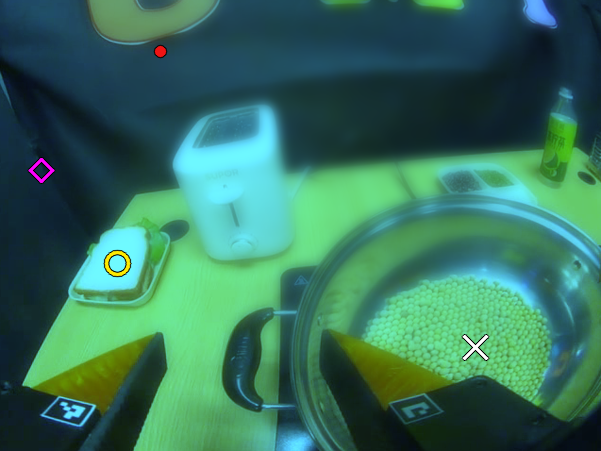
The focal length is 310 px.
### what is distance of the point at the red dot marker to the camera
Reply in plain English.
Seen from the camera, the point at the red dot marker lies at a depth of 399mm.

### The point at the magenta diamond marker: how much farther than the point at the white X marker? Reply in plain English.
With the point at the white X marker set to zero depth, the point at the magenta diamond marker sits at 259mm.

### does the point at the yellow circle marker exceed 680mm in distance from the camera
no

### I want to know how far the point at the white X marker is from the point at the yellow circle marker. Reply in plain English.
The distance separating the point at the white X marker and the point at the yellow circle marker is roughly 379mm.

